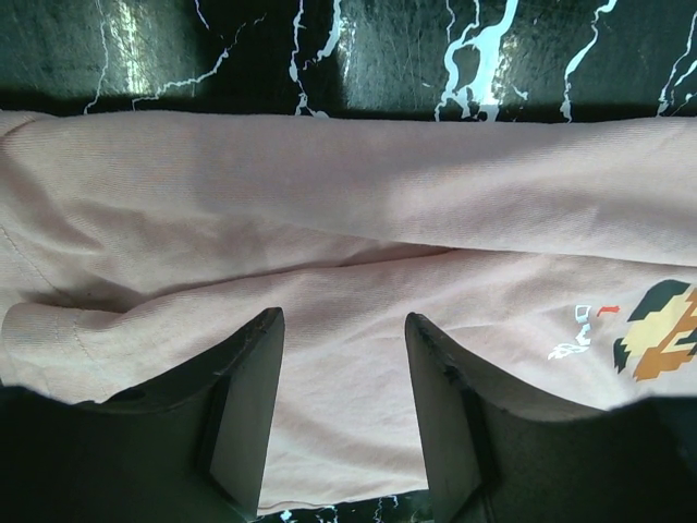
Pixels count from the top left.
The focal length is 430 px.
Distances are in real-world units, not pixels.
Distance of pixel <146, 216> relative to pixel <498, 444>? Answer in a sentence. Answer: Taking depth into account, pixel <498, 444> and pixel <146, 216> are 0.125 metres apart.
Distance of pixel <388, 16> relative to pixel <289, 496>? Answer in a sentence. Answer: Taking depth into account, pixel <289, 496> and pixel <388, 16> are 0.297 metres apart.
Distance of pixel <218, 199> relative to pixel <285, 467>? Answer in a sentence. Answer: Taking depth into account, pixel <285, 467> and pixel <218, 199> are 0.205 metres apart.
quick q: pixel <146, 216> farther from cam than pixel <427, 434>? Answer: yes
